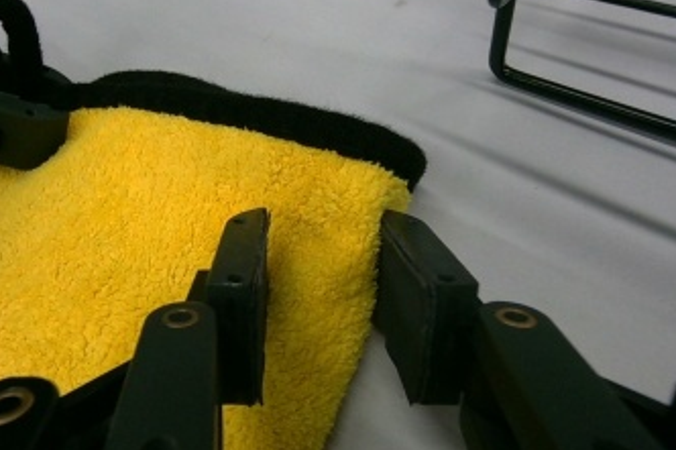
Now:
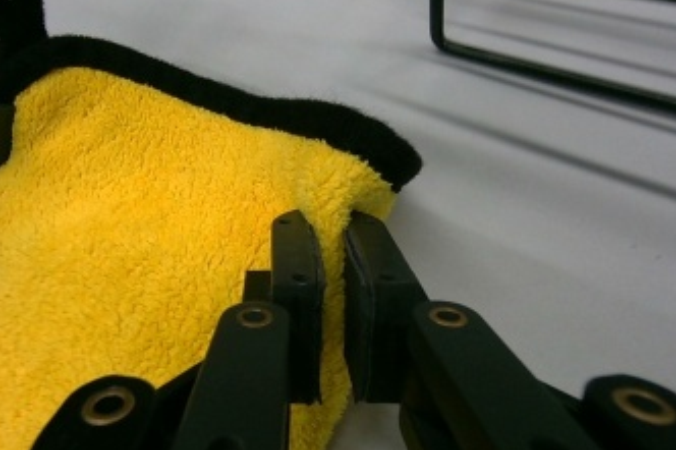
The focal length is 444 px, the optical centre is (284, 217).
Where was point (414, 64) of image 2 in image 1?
[466, 93]
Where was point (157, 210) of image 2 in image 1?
[164, 255]
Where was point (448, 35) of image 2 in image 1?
[509, 62]
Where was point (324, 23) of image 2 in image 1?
[362, 36]
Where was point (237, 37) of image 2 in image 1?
[261, 46]
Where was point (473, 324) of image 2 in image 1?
on the gripper
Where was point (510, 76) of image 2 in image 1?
[582, 116]
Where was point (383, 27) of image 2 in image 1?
[431, 46]
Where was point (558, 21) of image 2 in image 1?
[643, 52]
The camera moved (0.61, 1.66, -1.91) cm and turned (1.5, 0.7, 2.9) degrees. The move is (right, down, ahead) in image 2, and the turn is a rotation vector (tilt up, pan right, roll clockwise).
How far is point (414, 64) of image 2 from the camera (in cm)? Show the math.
Same point in image 1: (466, 93)
Lens distortion: small
With the camera's turn undone = (466, 93) rotated by (-1.5, -0.7, -2.9) degrees = (452, 97)
Disparity in x = 452 - 414 = 38 px
Pixels from centre = 452 - 284 = 168 px
Depth = (focal length · move right - pixels from centre · move ahead) / disparity = (444 · 0.61 - 168 · (-1.91)) / 38 = (270.84 - (-320.88)) / 38 = 591.72 / 38 = 15.6 cm
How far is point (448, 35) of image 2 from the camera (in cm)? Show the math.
Same point in image 1: (509, 62)
Lens distortion: small
With the camera's turn undone = (509, 62) rotated by (-1.5, -0.7, -2.9) degrees = (493, 65)
Disparity in x = 493 - 448 = 45 px
Pixels from centre = 493 - 284 = 209 px
Depth = (focal length · move right - pixels from centre · move ahead) / disparity = (444 · 0.61 - 209 · (-1.91)) / 45 = (270.84 - (-399.19)) / 45 = 670.03 / 45 = 14.9 cm
